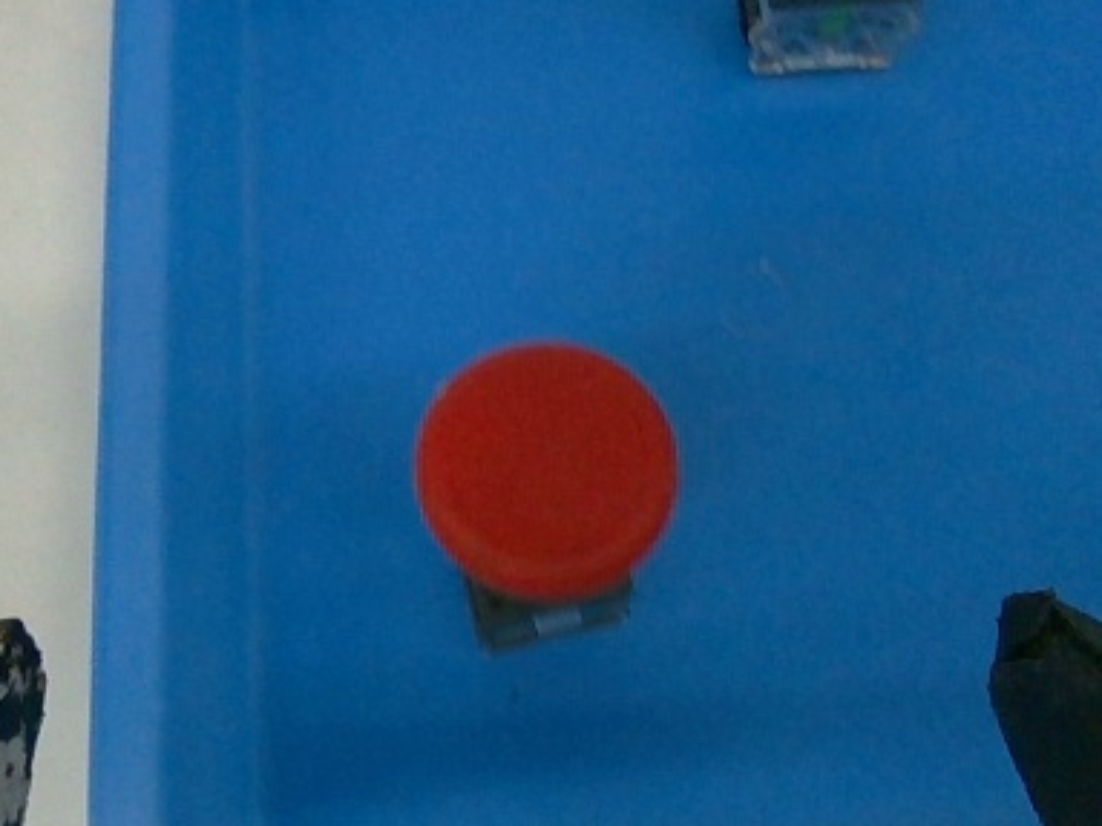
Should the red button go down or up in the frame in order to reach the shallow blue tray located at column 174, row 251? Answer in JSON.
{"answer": "up"}
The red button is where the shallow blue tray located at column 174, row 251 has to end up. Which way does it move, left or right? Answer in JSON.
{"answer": "right"}
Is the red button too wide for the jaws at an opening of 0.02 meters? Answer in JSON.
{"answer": true}
